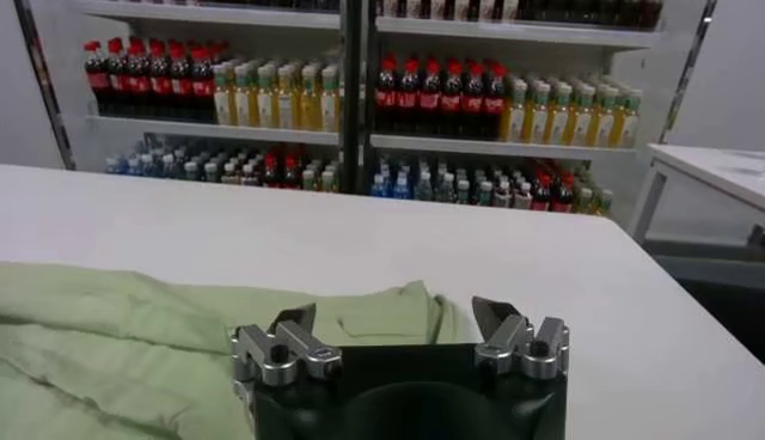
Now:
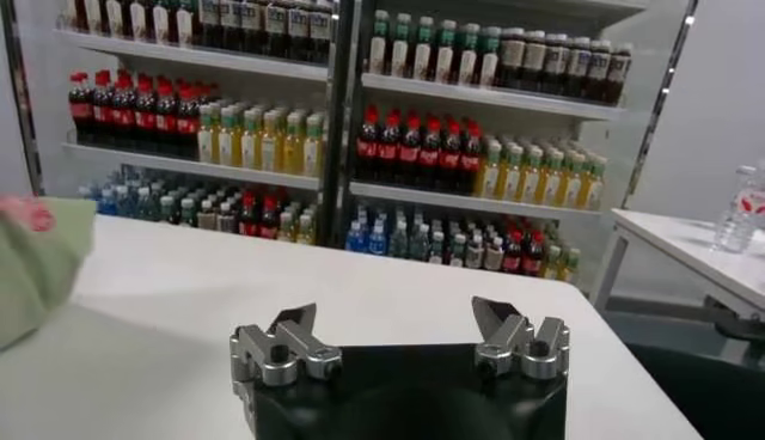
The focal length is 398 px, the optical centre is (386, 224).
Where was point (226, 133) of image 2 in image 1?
[242, 92]
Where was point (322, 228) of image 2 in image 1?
[345, 185]
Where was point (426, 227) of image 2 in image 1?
[450, 177]
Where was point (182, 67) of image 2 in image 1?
[191, 27]
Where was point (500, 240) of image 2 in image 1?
[528, 186]
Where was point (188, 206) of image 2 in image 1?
[211, 170]
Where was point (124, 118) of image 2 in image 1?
[141, 85]
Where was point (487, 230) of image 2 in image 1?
[513, 175]
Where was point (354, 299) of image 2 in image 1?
[382, 243]
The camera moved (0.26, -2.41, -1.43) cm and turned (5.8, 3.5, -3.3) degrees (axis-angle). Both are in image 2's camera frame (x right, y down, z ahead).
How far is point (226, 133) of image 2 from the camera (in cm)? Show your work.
In image 1: (242, 92)
Lens distortion: small
With the camera's turn undone = (242, 92) rotated by (-5.8, -3.5, 3.3) degrees = (225, 124)
Parallax in y = 124 - 133 = -9 px, too small to triangulate
Depth ~ 133.6 cm
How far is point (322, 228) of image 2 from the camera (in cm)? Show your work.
In image 1: (345, 185)
Lens distortion: small
With the camera's turn undone = (345, 185) rotated by (-5.8, -3.5, 3.3) degrees = (322, 222)
Parallax in y = 222 - 228 = -6 px, too small to triangulate
Depth ~ 133.4 cm
